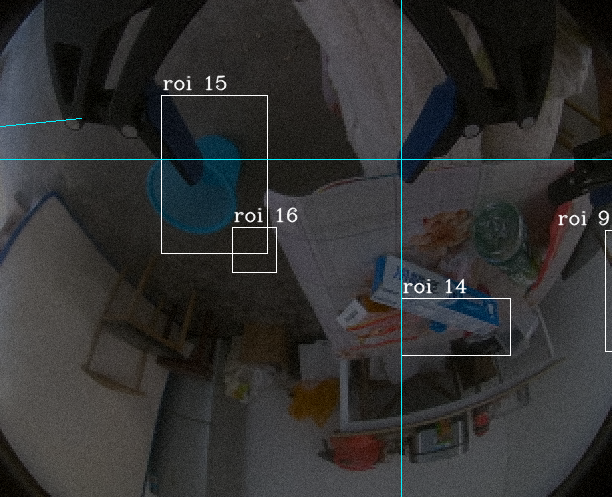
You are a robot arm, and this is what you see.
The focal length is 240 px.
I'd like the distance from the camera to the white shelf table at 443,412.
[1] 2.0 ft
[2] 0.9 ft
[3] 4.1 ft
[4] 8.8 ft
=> [1]
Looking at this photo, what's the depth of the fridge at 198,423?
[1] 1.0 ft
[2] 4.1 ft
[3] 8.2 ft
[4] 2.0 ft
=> [2]
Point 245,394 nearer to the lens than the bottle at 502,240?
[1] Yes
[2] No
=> [2]
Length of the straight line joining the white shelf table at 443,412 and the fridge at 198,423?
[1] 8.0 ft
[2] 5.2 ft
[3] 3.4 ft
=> [2]
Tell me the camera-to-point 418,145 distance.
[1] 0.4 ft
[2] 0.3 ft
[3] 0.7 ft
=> [2]
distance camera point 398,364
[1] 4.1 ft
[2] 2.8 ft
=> [1]
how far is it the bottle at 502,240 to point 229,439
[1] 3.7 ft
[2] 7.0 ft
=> [2]
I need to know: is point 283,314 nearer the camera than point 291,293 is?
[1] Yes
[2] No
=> [2]
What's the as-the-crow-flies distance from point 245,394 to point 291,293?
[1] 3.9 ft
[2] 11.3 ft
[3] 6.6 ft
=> [1]
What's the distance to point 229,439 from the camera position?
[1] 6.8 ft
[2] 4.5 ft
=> [2]
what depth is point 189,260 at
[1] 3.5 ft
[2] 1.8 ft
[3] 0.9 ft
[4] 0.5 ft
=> [1]
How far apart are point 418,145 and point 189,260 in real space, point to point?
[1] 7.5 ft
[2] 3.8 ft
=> [2]
